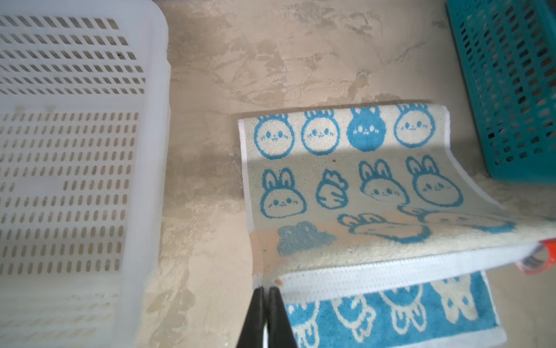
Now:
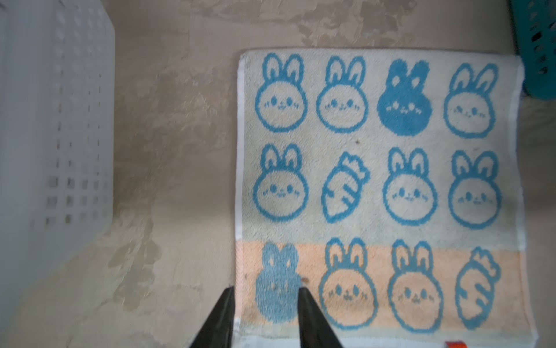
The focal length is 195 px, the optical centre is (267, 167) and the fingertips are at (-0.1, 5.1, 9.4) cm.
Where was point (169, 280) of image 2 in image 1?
[200, 327]
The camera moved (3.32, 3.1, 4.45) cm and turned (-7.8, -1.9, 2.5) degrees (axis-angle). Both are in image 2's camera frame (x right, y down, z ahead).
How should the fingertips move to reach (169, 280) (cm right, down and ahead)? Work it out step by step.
Match in image 1: (200, 327)
Lens distortion: small
Corrected for the turn = (200, 327) rotated by (7.8, 1.9, -2.5) degrees = (219, 288)
Shift in x = 219 − 169 = 50 px
Pixels from centre = 219 − 267 = -48 px
Depth = (focal length × move right − pixels from centre × move ahead) / shift = (195 × 3.32 − (-48) × 4.45) / 50 = (647.4 − (-213.6)) / 50 = 861 / 50 = 17.2 cm
Right of the camera ≈ -8.6 cm
Down from the camera ≈ 9.3 cm
From the fingertips = (right, down, depth) − fingertips = (-8.6, 9.3, 17.2) − (-0.1, 5.1, 9.4) = (-8.5, 4.2, 7.8) cm
Between the fingers? no
